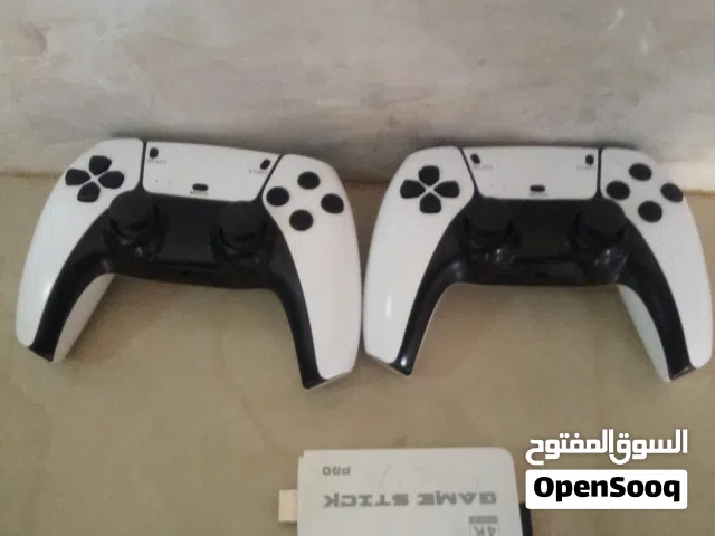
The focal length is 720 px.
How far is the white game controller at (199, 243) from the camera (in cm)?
32.7
